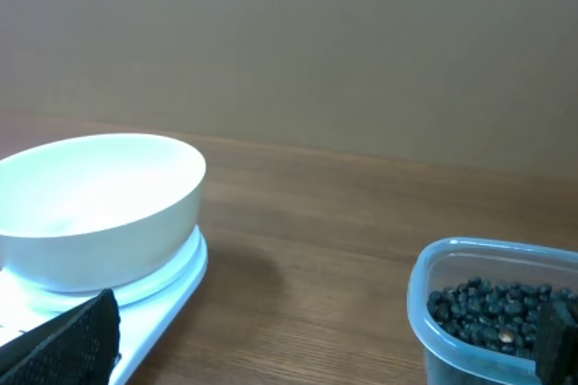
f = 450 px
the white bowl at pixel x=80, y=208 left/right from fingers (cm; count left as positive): 23
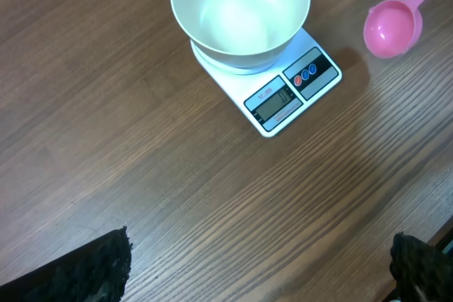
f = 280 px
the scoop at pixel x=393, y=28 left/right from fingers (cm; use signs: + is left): -16
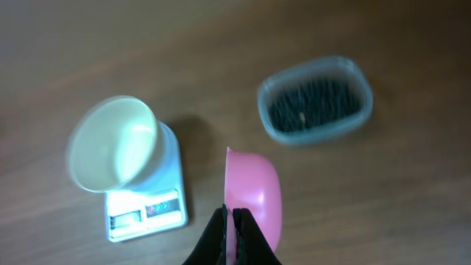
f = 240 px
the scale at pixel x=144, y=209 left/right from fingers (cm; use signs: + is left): 16
